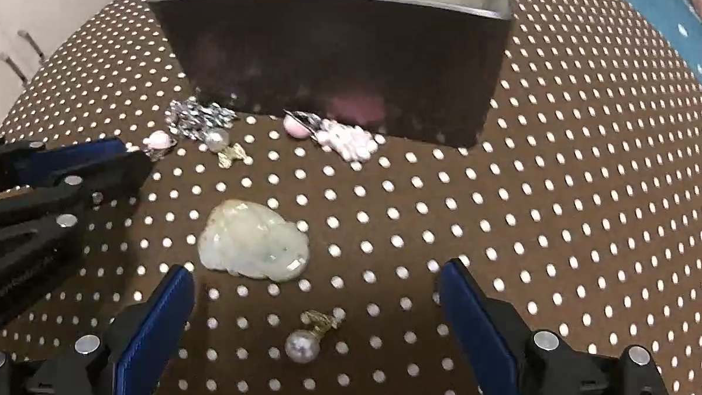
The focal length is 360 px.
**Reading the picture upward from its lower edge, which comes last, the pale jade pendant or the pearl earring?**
the pale jade pendant

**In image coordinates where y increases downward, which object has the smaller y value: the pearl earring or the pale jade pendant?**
the pale jade pendant

